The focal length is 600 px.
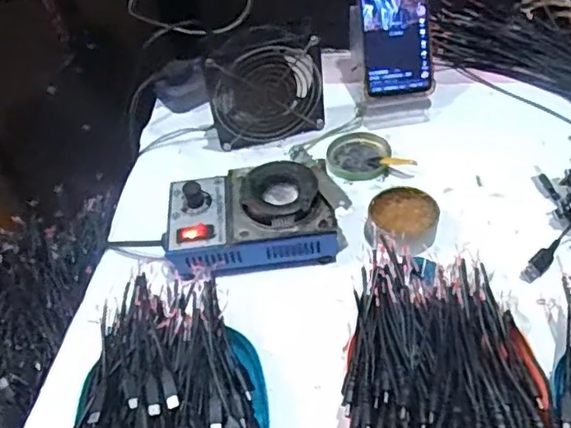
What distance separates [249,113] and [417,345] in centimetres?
31.9

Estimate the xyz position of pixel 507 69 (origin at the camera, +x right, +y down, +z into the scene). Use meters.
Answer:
(0.262, -0.170, 0.703)

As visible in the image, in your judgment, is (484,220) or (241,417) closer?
(241,417)

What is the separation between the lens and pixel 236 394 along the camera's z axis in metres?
0.428

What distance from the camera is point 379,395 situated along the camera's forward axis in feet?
1.315

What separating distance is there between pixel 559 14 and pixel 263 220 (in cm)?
45.6

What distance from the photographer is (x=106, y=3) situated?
0.695 meters

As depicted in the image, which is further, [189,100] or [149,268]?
[189,100]

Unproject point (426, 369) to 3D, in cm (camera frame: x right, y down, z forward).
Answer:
(9.7, 10.7, 40.7)

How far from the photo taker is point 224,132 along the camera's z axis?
2.129 feet

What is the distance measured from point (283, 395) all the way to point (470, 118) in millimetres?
378

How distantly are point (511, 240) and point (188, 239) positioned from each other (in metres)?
0.288

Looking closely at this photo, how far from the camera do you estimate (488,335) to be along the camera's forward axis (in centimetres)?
43.6

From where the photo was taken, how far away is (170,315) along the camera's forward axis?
0.461m

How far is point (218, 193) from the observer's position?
56.0cm

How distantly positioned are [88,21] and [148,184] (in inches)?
8.80

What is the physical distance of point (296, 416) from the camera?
1.475 ft

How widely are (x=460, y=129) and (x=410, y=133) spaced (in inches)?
2.13

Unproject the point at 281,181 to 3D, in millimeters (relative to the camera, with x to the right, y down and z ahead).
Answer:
(-4, -29, 541)

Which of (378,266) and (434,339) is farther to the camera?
(378,266)

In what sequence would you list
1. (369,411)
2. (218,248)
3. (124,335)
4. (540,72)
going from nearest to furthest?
(369,411), (124,335), (218,248), (540,72)

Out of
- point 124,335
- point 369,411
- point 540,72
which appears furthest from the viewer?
point 540,72

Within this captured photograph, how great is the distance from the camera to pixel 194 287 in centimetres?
48.3
